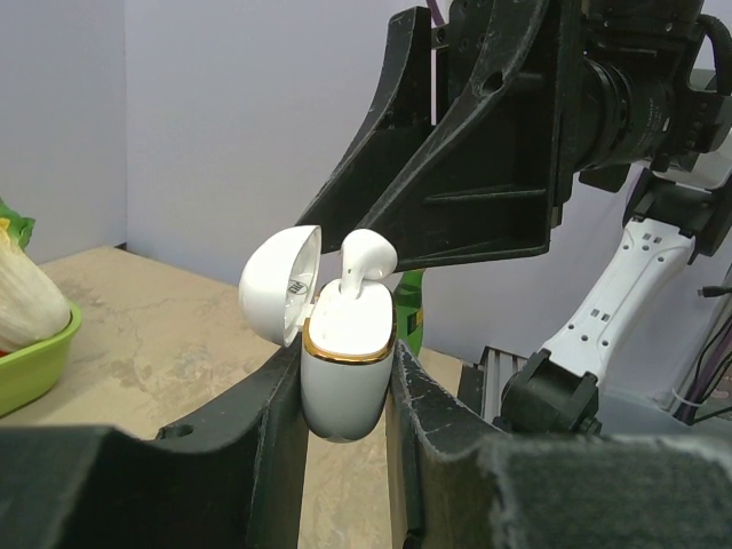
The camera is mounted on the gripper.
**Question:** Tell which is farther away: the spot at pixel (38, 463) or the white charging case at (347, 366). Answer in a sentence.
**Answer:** The white charging case at (347, 366), it's more distant.

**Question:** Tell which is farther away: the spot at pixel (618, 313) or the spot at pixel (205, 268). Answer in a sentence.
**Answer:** The spot at pixel (205, 268), it's more distant.

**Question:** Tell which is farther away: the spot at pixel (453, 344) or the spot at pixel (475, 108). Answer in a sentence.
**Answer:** The spot at pixel (453, 344), it's more distant.

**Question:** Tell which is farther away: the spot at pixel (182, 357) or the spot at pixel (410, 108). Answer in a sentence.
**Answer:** The spot at pixel (182, 357), it's more distant.

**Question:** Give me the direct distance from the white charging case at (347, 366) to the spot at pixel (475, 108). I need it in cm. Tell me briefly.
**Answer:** 10.0 centimeters or so.

